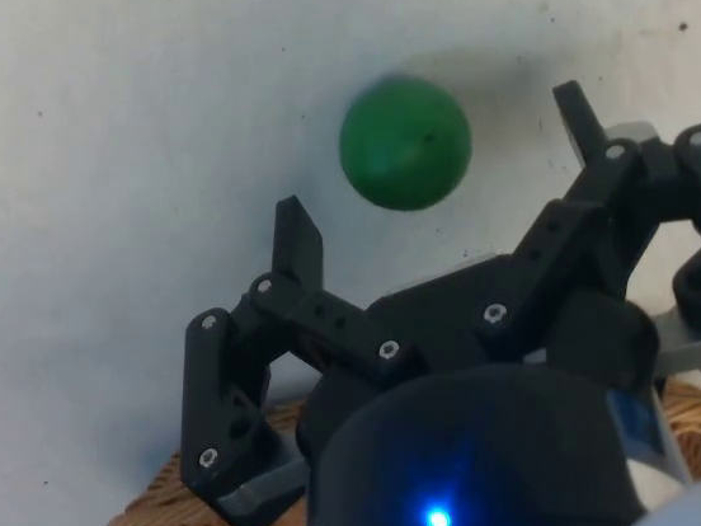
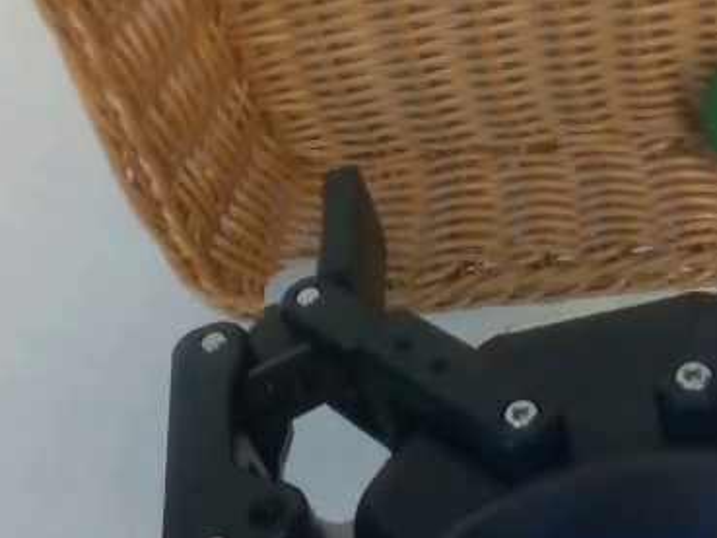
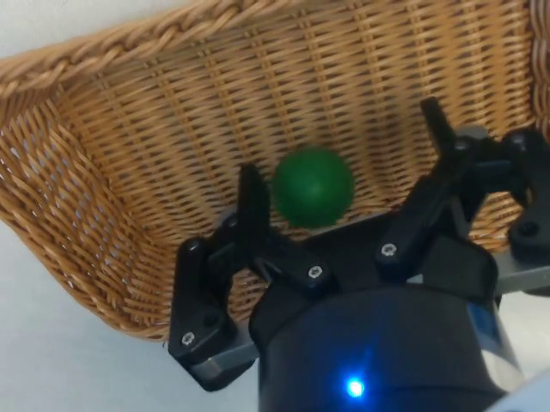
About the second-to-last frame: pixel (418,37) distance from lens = 385 millimeters.
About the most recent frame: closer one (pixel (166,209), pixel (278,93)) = Pixel (278,93).
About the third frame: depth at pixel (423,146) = 293 millimeters.
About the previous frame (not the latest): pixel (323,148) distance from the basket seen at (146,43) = 75 millimeters.
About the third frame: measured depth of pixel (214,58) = 259 millimeters.
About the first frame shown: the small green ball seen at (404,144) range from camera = 238 millimeters.
